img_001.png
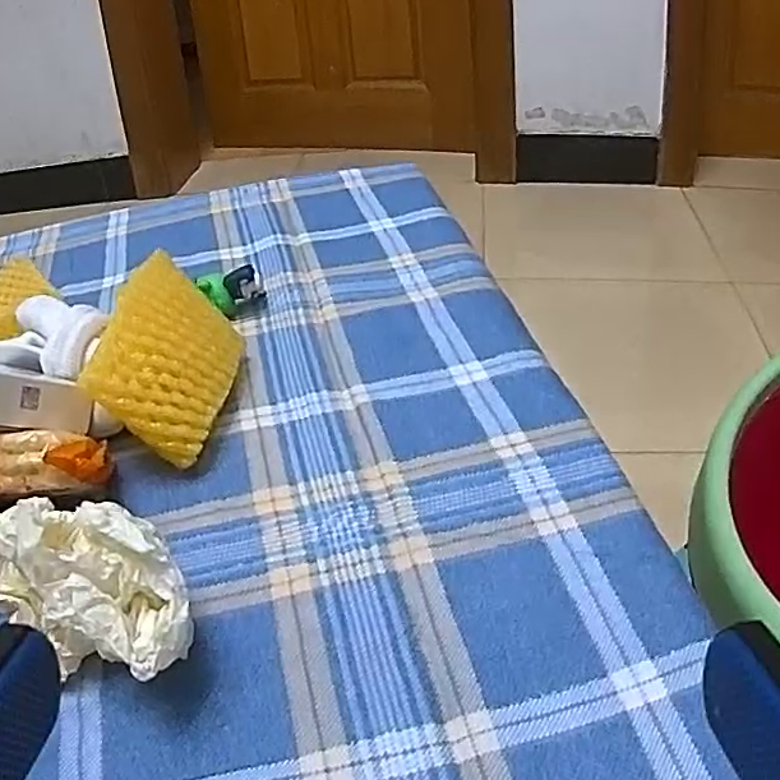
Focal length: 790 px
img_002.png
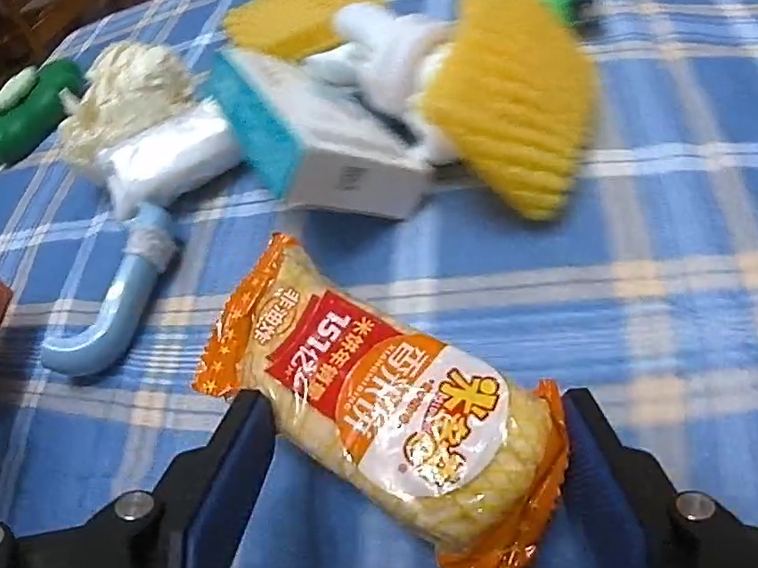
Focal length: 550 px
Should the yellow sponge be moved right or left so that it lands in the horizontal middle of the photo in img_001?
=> right
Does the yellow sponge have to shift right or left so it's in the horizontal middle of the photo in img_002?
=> left
